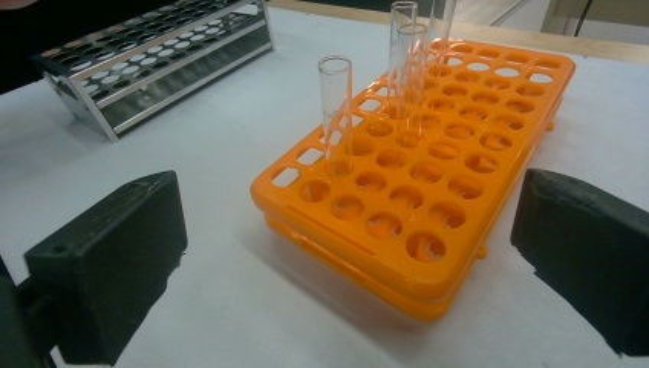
[INFO] the surface at (x=571, y=312) to the surface at (x=72, y=68) straight line: 42.5 cm
[INFO] closer: the surface at (x=72, y=68) or the surface at (x=259, y=22): the surface at (x=72, y=68)
[INFO] direct distance the surface at (x=170, y=118)–the surface at (x=400, y=129): 26.3 cm
[INFO] the surface at (x=443, y=160) vs the surface at (x=68, y=111) closest: the surface at (x=443, y=160)
